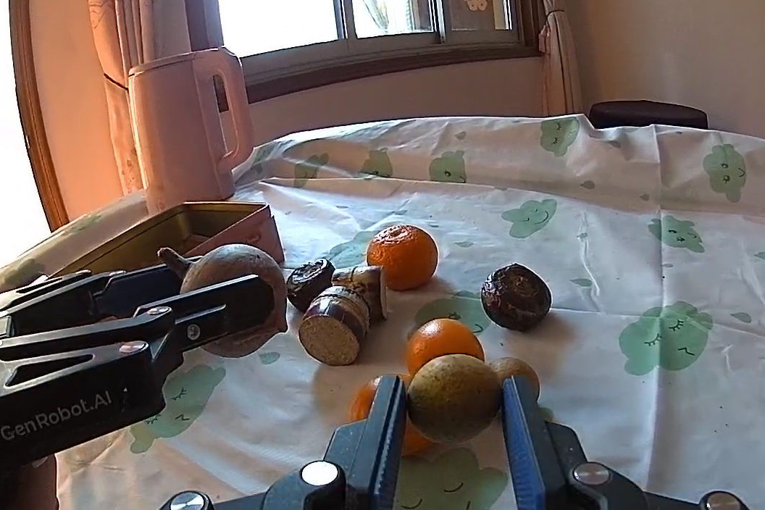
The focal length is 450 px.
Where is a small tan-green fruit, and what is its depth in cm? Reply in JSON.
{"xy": [454, 393], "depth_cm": 11.5}
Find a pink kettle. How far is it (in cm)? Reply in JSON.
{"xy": [185, 157], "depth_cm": 49.4}
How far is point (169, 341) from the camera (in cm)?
11.2
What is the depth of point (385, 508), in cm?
7.5
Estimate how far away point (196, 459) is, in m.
0.17
